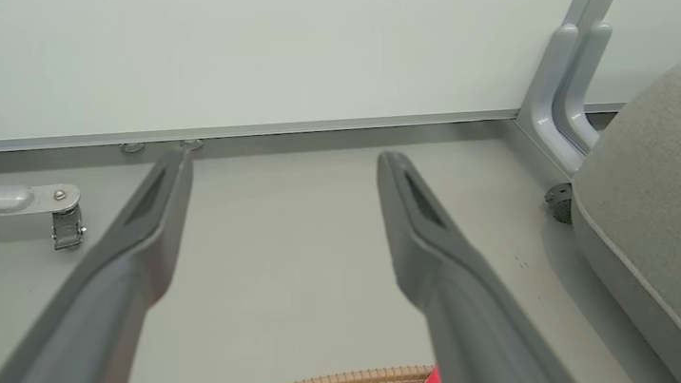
The depth of the point at (215, 67) is 59.6 cm.
In camera coordinates, the point at (233, 115) has a depth of 66.2 cm.
Looking through the camera, the point at (184, 95) is about 61.2 cm away.
The point at (628, 369) and the point at (184, 95) are 63.5 cm apart.
The distance between the lens and the point at (422, 217) is 9.0 cm.
The point at (589, 372) has a depth from the camera of 58.3 cm.
The 3D distance between the point at (589, 372) and the point at (1, 266) comes to 71.4 cm.
